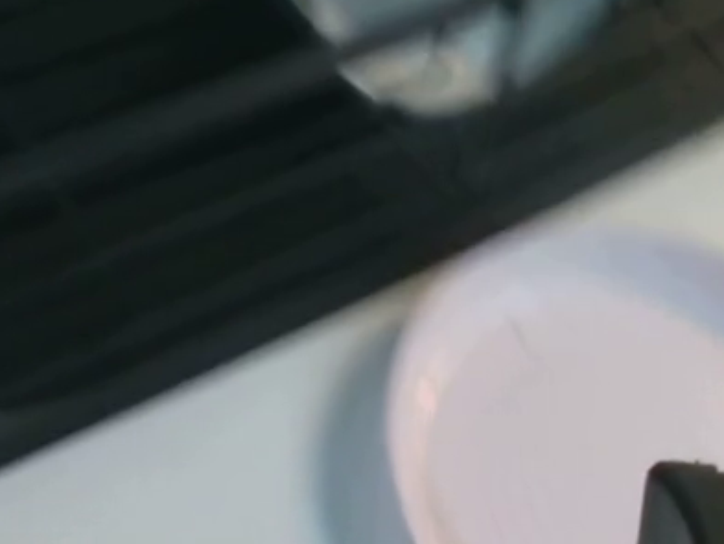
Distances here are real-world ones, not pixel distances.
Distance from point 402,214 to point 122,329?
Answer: 11.5 cm
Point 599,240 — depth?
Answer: 42.5 cm
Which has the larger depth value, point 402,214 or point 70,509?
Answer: Point 402,214
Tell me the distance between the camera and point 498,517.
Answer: 36.4 cm
